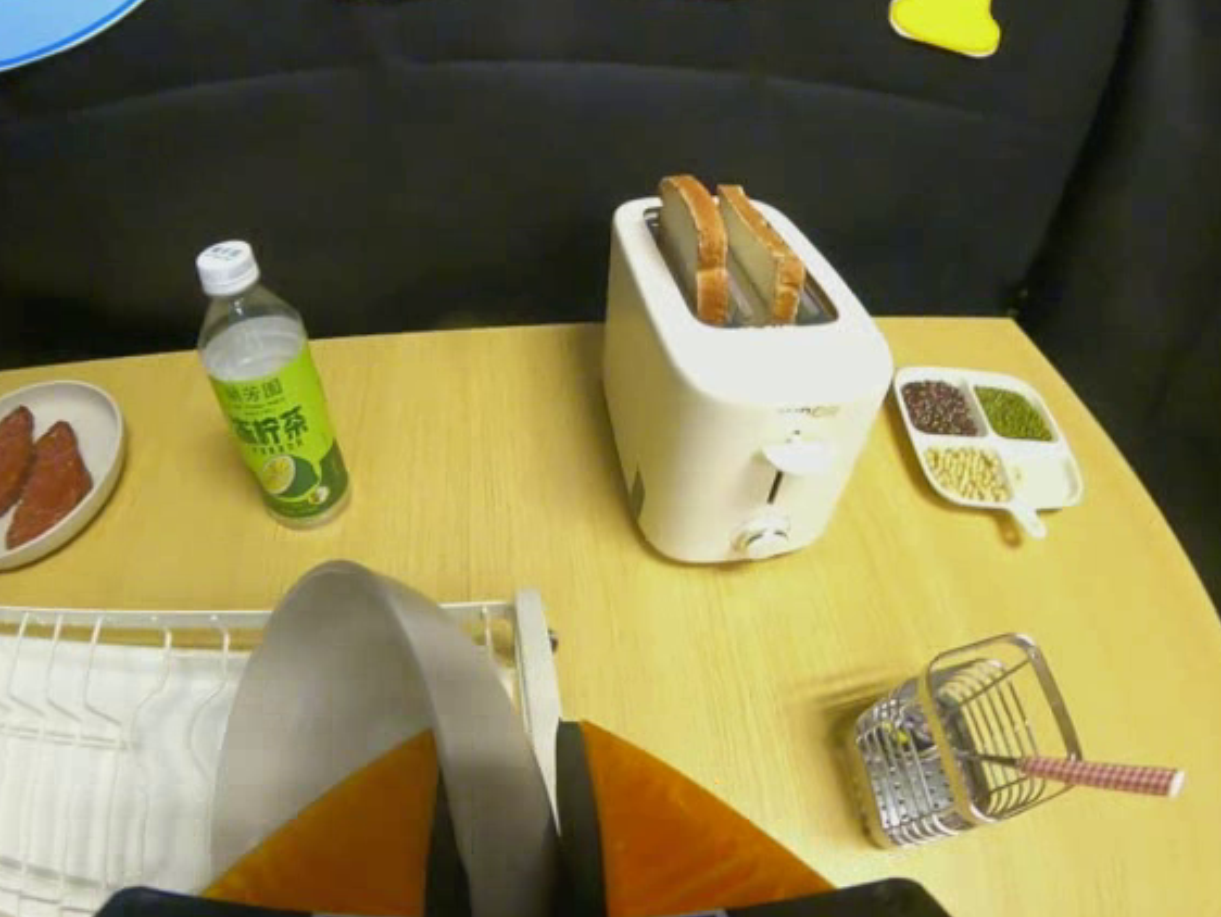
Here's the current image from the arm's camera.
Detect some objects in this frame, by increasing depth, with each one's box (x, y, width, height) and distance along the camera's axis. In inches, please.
1. white toaster: [602, 198, 293, 365], 13.4 in
2. green plastic bottle: [198, 241, 152, 287], 13.7 in
3. bread slice: [658, 174, 74, 152], 13.7 in
4. bread slice: [717, 185, 89, 141], 13.9 in
5. brown meat piece: [7, 422, 86, 126], 17.8 in
6. white divided tray: [891, 367, 193, 170], 17.9 in

